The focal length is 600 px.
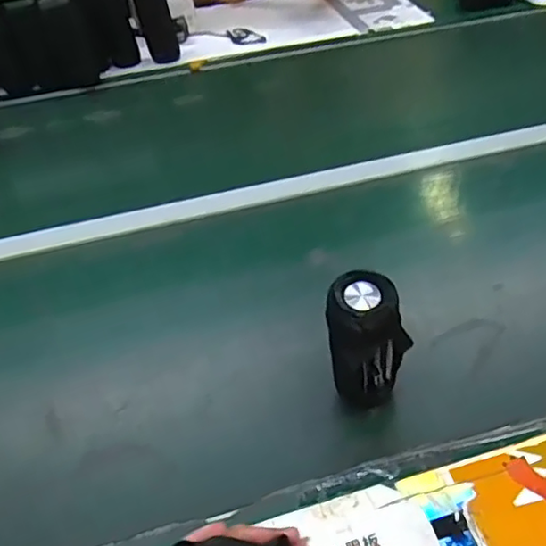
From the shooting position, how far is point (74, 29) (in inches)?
53.13

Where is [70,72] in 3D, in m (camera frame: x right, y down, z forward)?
(-0.415, -0.410, 1.394)

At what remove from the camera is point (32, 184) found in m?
1.341

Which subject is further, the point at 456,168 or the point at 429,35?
the point at 429,35

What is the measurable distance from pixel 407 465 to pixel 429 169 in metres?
0.561

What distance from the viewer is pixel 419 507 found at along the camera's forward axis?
50.2 centimetres

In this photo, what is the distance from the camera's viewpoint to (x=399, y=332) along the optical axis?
561 mm

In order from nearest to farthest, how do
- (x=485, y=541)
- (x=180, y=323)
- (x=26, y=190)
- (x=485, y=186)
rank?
(x=485, y=541), (x=485, y=186), (x=180, y=323), (x=26, y=190)

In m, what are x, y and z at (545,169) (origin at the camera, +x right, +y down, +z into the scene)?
(0.414, -0.154, 0.891)

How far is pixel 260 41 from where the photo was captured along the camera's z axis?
4.747 ft

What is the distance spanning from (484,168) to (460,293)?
0.245m

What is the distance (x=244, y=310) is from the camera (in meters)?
0.984

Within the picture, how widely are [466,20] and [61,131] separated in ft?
3.033

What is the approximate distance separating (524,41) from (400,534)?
130.9cm

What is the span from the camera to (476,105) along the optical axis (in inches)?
61.40

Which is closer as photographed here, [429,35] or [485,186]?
[485,186]

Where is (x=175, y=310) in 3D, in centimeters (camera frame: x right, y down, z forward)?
(-15.5, 6.5, 100.1)

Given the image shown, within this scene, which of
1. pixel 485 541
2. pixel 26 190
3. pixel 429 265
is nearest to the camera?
pixel 485 541

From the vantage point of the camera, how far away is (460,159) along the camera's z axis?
0.965m

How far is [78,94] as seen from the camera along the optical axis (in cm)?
128.8

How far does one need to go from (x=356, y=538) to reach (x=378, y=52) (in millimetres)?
1228

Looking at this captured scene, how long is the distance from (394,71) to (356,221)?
0.724 metres
